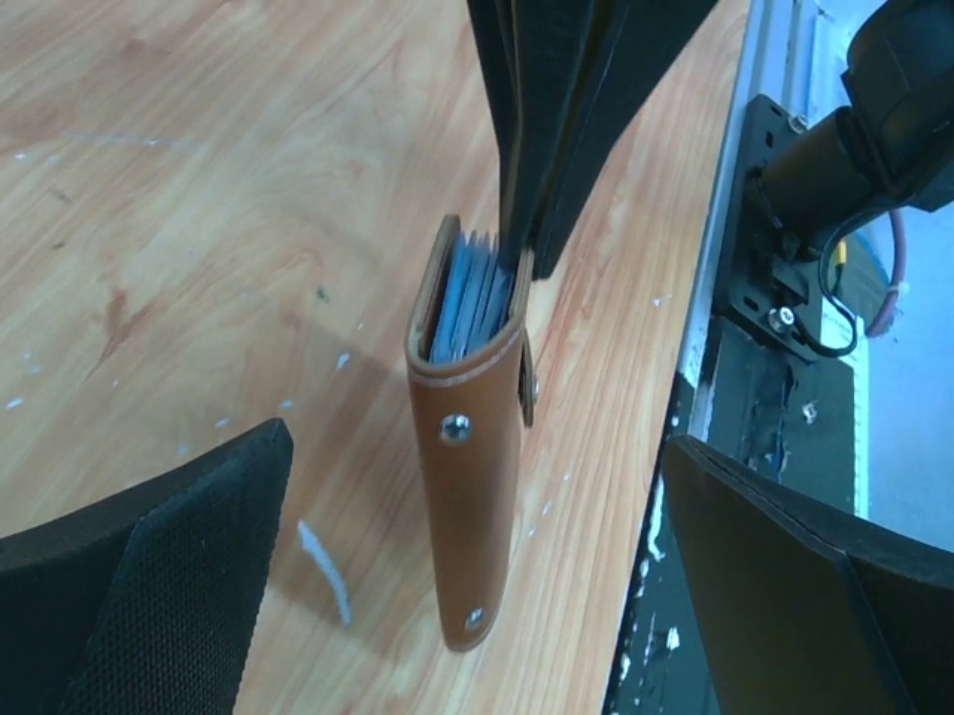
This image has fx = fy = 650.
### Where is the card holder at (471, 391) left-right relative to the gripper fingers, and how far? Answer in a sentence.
The side-to-side move that centers the gripper on the card holder is 1 mm to the left.

